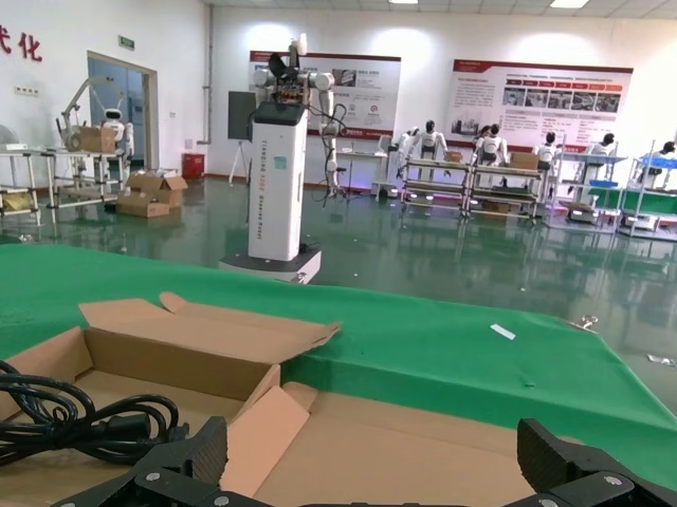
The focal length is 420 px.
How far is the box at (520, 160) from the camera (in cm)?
565.4
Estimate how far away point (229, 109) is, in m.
6.616
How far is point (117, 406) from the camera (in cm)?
35.8
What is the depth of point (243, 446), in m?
0.328
